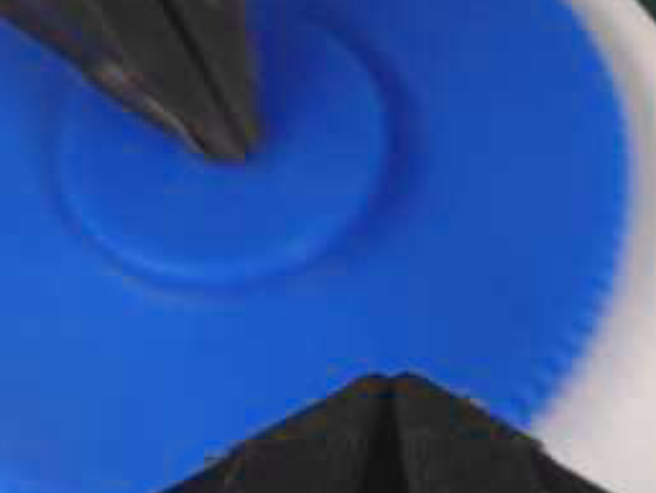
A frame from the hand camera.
Distance from the point at (116, 453) to the large gear at pixel (435, 231)? (in cm)
Roughly 7.2cm

Can you estimate how far the point at (491, 471) is from the point at (350, 83)? (in cm)
Roughly 22.1cm

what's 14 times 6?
84

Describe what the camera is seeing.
A blurry close-up of a round blue object with a ridged edge and a raised circle on it, with dark pointed gripper fingers at the top left and bottom and a pale surface to the right.

I need to know which of the point at (491, 471) and the point at (565, 42) is farther from the camera.
The point at (565, 42)

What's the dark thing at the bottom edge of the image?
Probably a gripper finger

What's the depth to the point at (611, 220)? (in cm)
Roughly 30.7cm

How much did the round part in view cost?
Can't tell its price from a photo.

